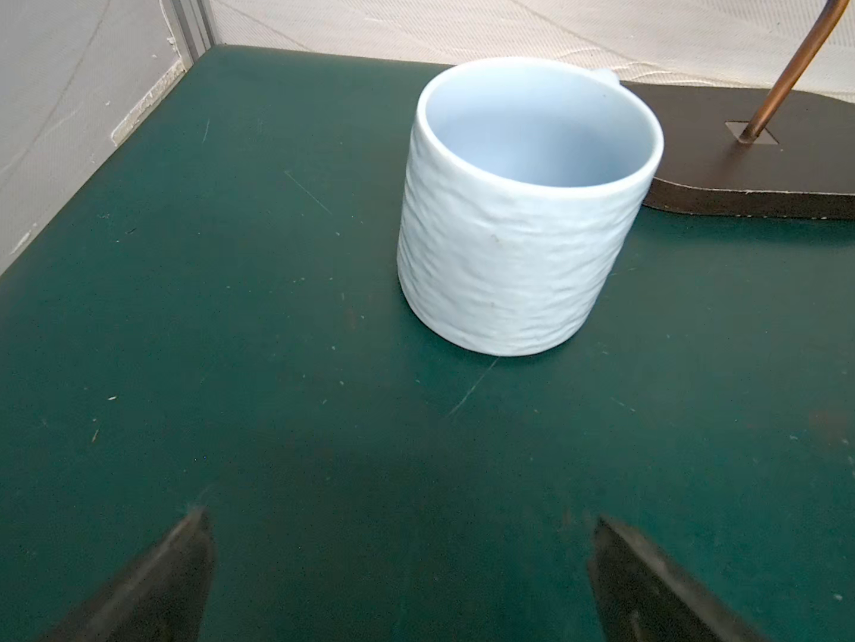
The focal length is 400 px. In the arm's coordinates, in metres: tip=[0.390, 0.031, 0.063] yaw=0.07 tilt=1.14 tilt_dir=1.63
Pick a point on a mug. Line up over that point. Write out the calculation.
Mug: at (534, 141)
Going straight down, the gripper lands at: (402, 578)
Gap right in the image ≈ 0.062 m
Gap up in the image ≈ 0.161 m
Image right, in the arm's axes = (cos(yaw), sin(yaw)) = (cos(0.07), sin(0.07)) = (0.998, 0.070)
Image up, in the arm's axes = (-sin(yaw), cos(yaw)) = (-0.070, 0.998)
Move = gap right × image right + gap up × image up = 0.062 × (0.998, 0.070) + 0.161 × (-0.070, 0.998) = (0.051, 0.165) m
New position = tip + move = (0.390, 0.031) + (0.051, 0.165) = (0.441, 0.196) m
Distance to move = √(0.051² + 0.165²) = 0.173 m
Already lined up (within 0.02 m)? 0.173 ≥ 0.02, so no
